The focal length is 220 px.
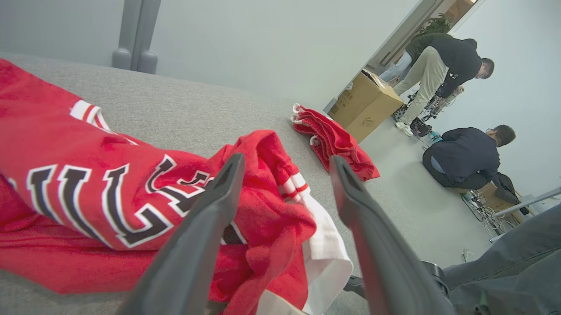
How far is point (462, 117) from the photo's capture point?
2523 millimetres

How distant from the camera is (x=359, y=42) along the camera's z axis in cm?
93.4

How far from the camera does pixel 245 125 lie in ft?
1.030

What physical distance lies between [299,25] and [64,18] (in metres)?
0.626

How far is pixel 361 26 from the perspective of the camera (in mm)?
865

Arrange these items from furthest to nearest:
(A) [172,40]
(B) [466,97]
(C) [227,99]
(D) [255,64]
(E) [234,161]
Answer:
(B) [466,97], (D) [255,64], (A) [172,40], (C) [227,99], (E) [234,161]

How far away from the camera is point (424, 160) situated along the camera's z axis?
2.068 meters

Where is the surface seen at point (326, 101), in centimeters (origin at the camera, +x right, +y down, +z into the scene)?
(25.9, -27.8, 116.5)

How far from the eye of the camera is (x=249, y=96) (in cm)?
38.2

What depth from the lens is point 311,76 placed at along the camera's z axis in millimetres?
956

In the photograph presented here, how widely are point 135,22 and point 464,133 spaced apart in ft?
8.140

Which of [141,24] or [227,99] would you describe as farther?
[141,24]

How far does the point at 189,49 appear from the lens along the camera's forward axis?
606mm

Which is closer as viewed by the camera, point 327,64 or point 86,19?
point 86,19

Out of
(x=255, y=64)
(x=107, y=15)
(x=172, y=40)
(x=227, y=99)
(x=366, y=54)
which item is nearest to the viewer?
(x=227, y=99)

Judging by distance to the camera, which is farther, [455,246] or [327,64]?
[455,246]

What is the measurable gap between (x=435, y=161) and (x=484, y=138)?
42.8 cm

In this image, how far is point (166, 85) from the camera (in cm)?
27.2

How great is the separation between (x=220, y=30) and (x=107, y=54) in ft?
0.967

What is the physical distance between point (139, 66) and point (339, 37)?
0.726 m

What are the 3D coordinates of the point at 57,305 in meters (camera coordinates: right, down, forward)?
(-0.137, 0.095, 0.120)

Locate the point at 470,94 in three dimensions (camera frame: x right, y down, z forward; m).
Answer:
(2.327, -0.697, 2.470)

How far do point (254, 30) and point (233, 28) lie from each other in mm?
71
